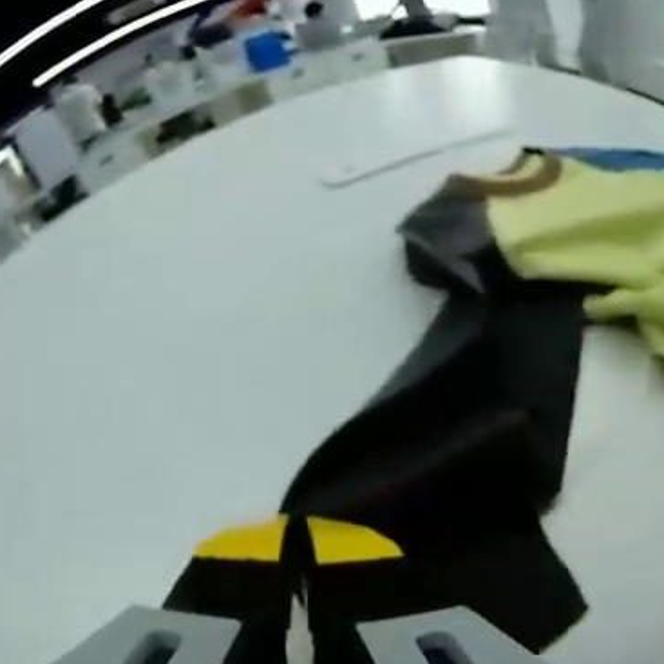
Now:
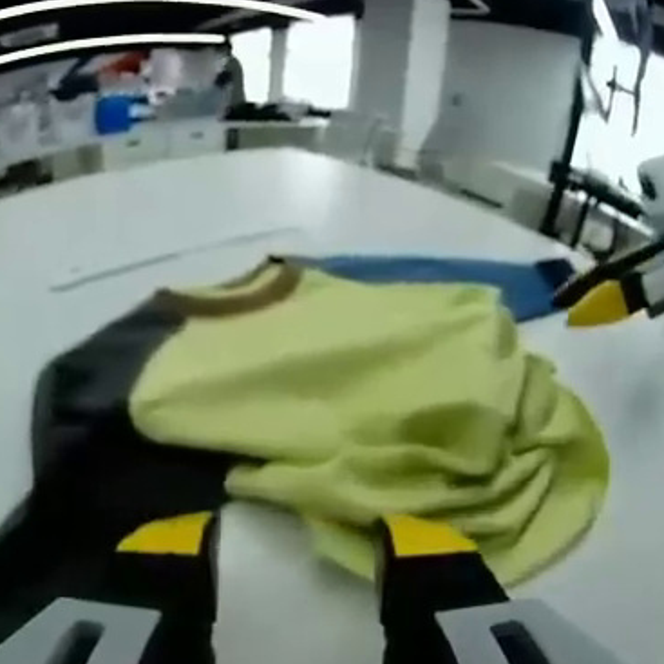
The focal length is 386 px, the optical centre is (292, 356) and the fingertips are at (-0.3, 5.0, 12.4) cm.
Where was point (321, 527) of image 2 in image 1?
[659, 334]
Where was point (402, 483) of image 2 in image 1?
out of view
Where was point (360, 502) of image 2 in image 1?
out of view
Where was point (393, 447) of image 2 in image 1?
out of view
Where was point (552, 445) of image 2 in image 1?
out of view
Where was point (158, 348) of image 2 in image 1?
[487, 216]
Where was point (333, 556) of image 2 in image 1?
out of view
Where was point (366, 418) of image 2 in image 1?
out of view
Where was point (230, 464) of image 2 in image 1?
[584, 292]
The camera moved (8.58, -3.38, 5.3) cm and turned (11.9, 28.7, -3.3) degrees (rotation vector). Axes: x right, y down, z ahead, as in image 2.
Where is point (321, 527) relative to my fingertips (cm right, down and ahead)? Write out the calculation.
In image 1: (659, 334)
Lens distortion: too large to triangulate
Depth by eye ≈ 13.8 cm
Right of the camera ≈ 1.1 cm
Down from the camera ≈ 6.6 cm
From the fingertips = (right, down, depth) - fingertips = (1.1, 6.6, 13.8) - (-0.3, 5.0, 12.4) = (1.4, 1.6, 1.4) cm
Between the fingers? maybe
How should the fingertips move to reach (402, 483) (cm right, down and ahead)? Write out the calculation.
In image 1: out of view, so can't triangulate
Depth by eye ≈ 14.1 cm
Right of the camera ≈ 4.3 cm
Down from the camera ≈ 5.0 cm
From the fingertips = (right, down, depth) - fingertips = (4.3, 5.0, 14.1) - (-0.3, 5.0, 12.4) = (4.6, 0.0, 1.7) cm
Between the fingers? no
